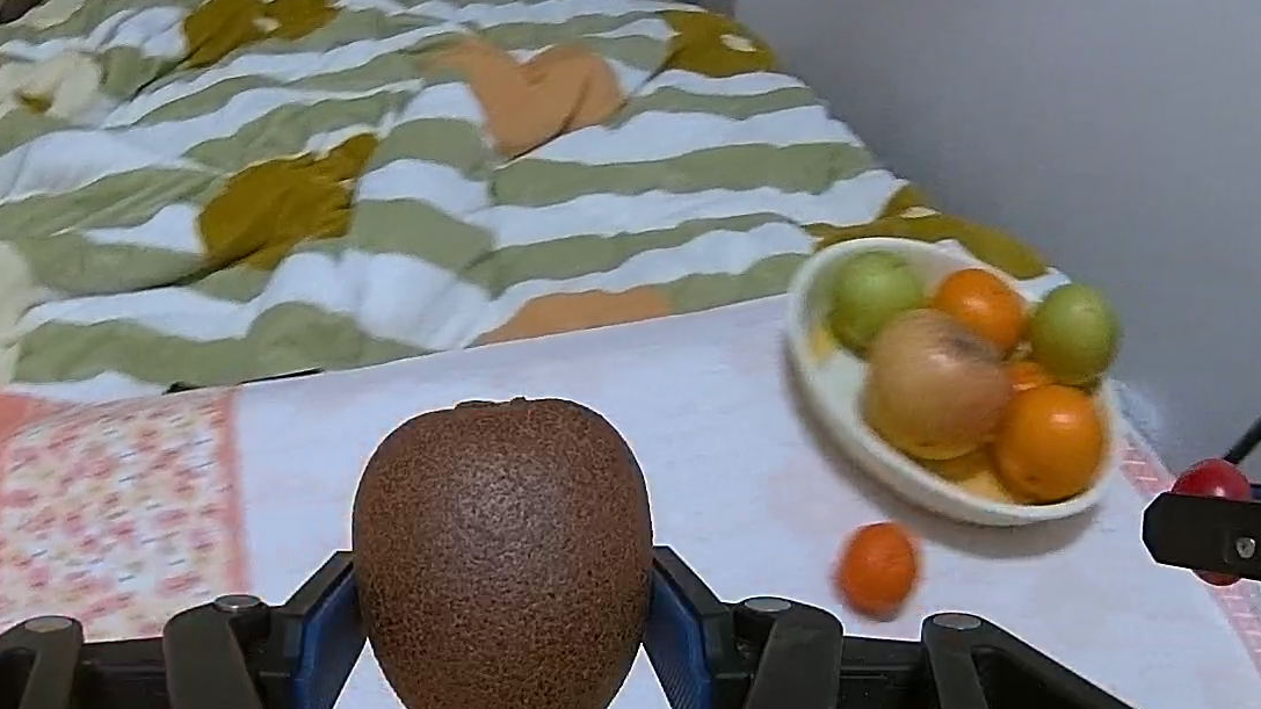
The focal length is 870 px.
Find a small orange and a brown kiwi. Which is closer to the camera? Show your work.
Small orange: at (1052, 436), depth ≈ 34.2 cm
Brown kiwi: at (498, 520), depth ≈ 12.7 cm
Comparison: 12.7 < 34.2
Closer to the camera: brown kiwi
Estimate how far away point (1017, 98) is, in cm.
89.0
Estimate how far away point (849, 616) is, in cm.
32.7
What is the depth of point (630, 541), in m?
0.13
